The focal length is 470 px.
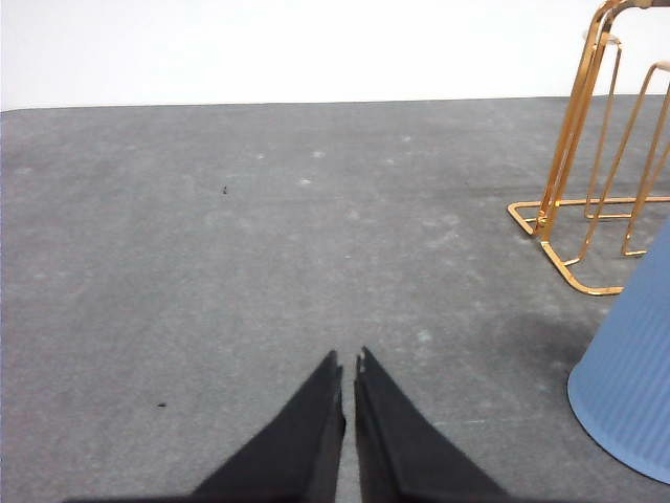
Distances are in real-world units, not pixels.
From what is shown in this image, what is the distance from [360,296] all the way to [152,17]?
1.699 feet

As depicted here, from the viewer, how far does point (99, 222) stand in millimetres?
402

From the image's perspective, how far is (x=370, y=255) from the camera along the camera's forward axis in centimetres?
36.6

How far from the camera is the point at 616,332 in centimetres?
22.1

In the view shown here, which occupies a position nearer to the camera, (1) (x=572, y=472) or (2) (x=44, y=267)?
(1) (x=572, y=472)

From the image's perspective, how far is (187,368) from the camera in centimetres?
26.8

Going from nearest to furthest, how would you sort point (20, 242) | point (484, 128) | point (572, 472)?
point (572, 472) < point (20, 242) < point (484, 128)

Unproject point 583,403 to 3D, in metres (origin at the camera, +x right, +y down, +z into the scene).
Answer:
(0.118, 0.077, 0.240)

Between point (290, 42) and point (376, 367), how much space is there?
63.0 centimetres

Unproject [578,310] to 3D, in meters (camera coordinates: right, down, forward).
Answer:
(0.150, 0.039, 0.312)

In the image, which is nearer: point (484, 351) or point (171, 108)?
point (484, 351)

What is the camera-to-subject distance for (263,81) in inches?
26.61

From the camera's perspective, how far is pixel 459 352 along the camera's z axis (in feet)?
0.92

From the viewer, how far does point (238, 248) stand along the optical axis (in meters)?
0.37

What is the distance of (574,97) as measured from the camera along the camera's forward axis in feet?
1.05

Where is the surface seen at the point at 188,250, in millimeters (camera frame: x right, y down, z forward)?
(-123, 0, 367)

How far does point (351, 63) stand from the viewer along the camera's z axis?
674 mm

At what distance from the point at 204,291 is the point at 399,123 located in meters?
0.39

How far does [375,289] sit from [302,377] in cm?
9.1

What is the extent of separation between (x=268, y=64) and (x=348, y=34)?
0.12m

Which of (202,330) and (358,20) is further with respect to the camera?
(358,20)

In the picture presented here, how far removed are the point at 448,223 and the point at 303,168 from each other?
0.18 m

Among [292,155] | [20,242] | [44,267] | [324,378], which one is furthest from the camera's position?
[292,155]
